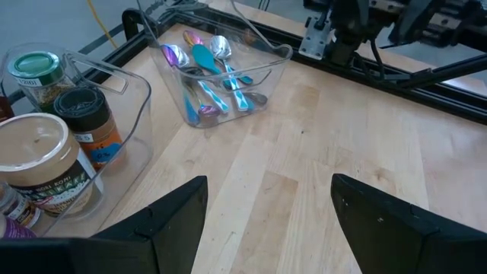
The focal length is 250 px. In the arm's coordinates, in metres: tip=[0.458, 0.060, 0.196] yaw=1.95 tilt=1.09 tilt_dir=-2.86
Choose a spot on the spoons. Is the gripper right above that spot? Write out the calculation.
Spoons: pixel (205, 65)
Going straight down, the gripper lands: below the image
Gap right in the image: about -0.055 m
Gap up in the image: about 0.342 m
Image right, in the arm's axes = (cos(yaw), sin(yaw)) = (cos(1.95), sin(1.95)) = (-0.370, 0.929)
Image up, in the arm's axes = (-sin(yaw), cos(yaw)) = (-0.929, -0.370)
Move = gap right * image right + gap up * image up = -0.055 * (-0.370, 0.929) + 0.342 * (-0.929, -0.370) = (-0.297, -0.178) m
Goal = tip + move = (0.458, 0.060) + (-0.297, -0.178) = (0.161, -0.118) m
Length of the move = sqrt((-0.297)^2 + (-0.178)^2) = 0.346 m
Lined up (within 0.02 m)? 0.346 >= 0.02, so no
